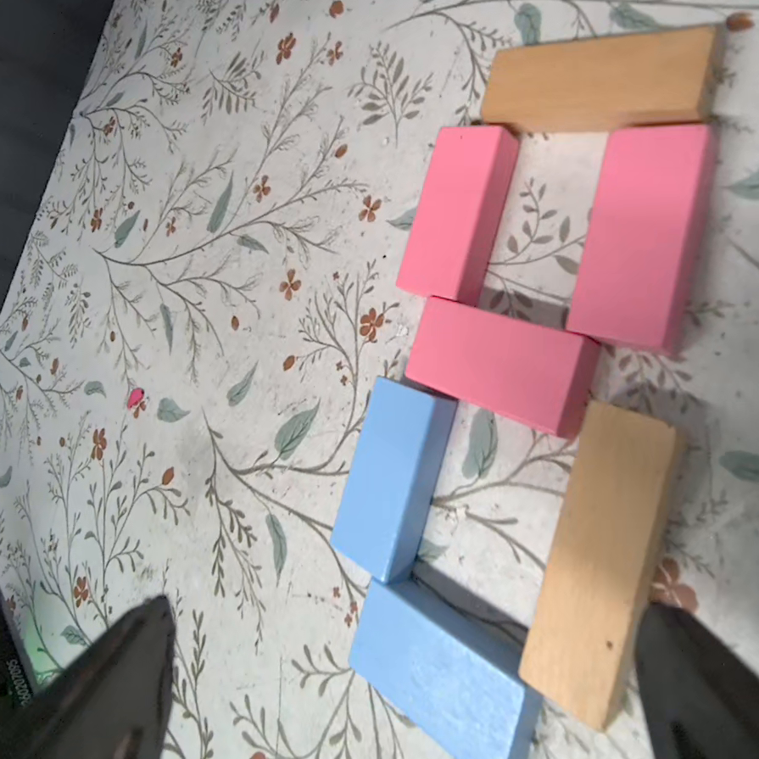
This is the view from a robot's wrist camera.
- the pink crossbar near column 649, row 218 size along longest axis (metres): 0.060
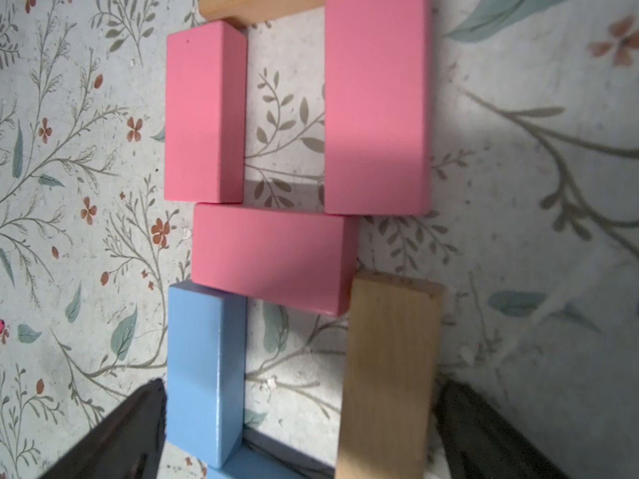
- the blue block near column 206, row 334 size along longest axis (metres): 0.063
